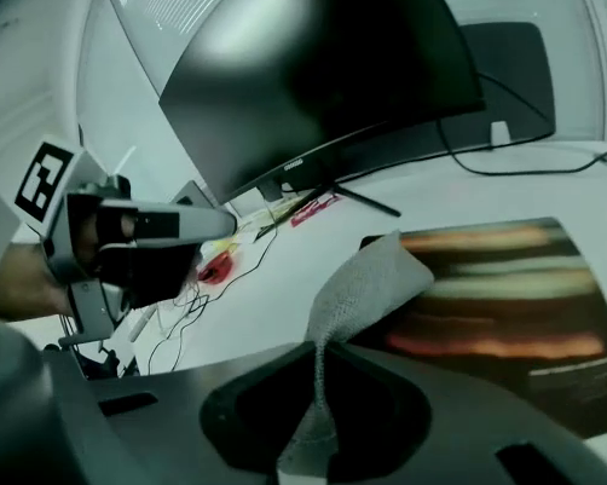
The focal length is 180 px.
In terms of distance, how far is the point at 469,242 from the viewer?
0.140 meters

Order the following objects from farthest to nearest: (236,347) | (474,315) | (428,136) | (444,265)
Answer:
(428,136)
(236,347)
(444,265)
(474,315)

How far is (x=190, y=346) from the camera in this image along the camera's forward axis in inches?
9.66

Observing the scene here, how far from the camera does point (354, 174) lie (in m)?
0.450

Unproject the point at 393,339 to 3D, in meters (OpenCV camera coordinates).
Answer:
(0.068, 0.073, 0.117)

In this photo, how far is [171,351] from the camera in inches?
10.26

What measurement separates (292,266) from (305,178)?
304mm

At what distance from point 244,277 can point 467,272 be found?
12.84 inches

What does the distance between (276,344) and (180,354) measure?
20.1 cm

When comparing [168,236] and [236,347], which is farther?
[236,347]

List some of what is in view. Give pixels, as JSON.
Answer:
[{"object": "grey woven cloth", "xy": [369, 289]}]

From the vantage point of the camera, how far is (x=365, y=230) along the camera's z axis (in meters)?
0.252

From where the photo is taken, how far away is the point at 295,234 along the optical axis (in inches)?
14.24

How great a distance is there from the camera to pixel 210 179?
1.556 ft

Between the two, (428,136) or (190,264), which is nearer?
(190,264)

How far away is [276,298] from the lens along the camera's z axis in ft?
0.771

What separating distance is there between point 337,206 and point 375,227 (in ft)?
0.442

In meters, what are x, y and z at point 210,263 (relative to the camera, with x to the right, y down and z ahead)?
(-0.224, 0.047, 0.417)
